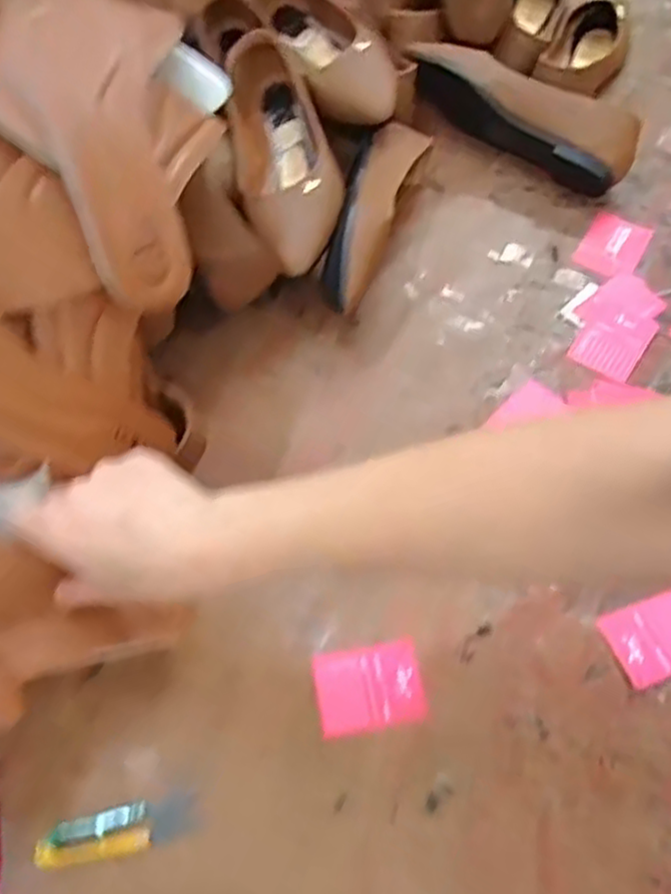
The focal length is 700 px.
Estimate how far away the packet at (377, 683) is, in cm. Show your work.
Edges: (315, 698), (422, 679)
True size across the line of sight: about 7.5 cm
Size in pixels = sqrt((422 - 315)^2 + (698 - 679)^2) = 109 px
Depth = focal length * true size / size in pixels = 700 * 7.5 / 109 = 48.2 cm
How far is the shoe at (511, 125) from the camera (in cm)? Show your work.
Edges: (407, 53), (636, 147)
True size across the line of sight: about 24.5 cm
Size in pixels = sqrt((636 - 407)^2 + (147 - 53)^2) = 248 px
Depth = focal length * true size / size in pixels = 700 * 24.5 / 248 = 69.2 cm
